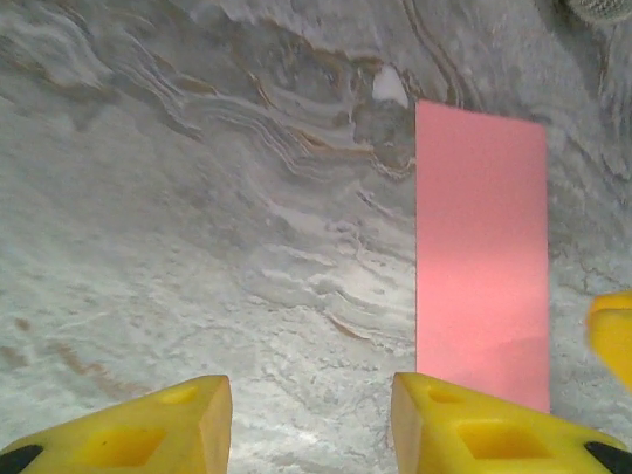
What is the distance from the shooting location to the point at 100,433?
0.225 ft

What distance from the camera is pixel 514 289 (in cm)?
26.1

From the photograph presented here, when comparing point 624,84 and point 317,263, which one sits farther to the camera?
point 624,84

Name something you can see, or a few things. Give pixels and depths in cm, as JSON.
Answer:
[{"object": "pink sheet", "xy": [481, 255], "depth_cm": 24.7}]

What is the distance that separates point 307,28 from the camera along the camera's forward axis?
0.190m

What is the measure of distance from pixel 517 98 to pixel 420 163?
0.089 metres

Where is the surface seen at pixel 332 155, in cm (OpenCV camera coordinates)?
(0.7, -3.5, 19.6)

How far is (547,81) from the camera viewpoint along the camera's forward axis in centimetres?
28.1

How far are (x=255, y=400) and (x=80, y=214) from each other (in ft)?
0.306

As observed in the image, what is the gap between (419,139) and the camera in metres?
0.223

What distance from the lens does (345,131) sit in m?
0.200

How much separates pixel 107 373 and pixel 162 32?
0.118 metres

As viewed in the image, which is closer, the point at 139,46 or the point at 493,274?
the point at 139,46

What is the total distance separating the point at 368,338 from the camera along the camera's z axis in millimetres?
206

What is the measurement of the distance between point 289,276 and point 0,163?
0.105 metres

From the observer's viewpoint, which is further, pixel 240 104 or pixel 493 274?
pixel 493 274

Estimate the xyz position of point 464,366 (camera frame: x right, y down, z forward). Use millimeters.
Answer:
(76, 67, 238)

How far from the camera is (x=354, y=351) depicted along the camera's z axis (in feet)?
0.661
